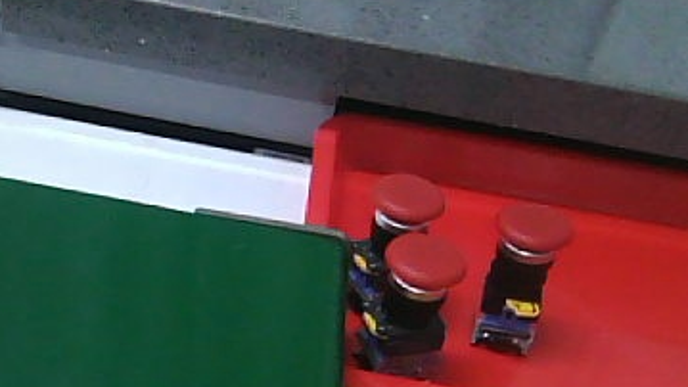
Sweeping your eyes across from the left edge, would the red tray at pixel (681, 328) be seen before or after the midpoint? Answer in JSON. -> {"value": "after"}
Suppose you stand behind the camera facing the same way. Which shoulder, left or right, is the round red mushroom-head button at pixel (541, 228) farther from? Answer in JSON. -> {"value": "left"}
